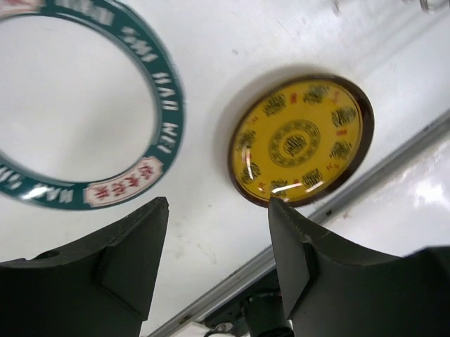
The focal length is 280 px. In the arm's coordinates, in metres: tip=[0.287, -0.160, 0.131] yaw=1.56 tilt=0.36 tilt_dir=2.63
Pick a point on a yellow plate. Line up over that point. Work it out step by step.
Yellow plate: pixel (302, 140)
Where the gripper would land: (196, 120)
Offset right in the picture ≈ 0.104 m
Offset up in the picture ≈ -0.029 m
Picture right, in the arm's axes = (cos(yaw), sin(yaw)) = (cos(1.56), sin(1.56)) = (0.011, 1.000)
Picture up, in the arm's axes = (-sin(yaw), cos(yaw)) = (-1.000, 0.011)
Move = offset right × picture right + offset up × picture up = 0.104 × (0.011, 1.000) + (-0.029) × (-1.000, 0.011) = (0.030, 0.104) m
New position = tip + move = (0.287, -0.160) + (0.030, 0.104) = (0.317, -0.056) m
Distance to move = √(0.030² + 0.104²) = 0.108 m
Lined up already (within 0.02 m)? 0.108 ≥ 0.02, so no
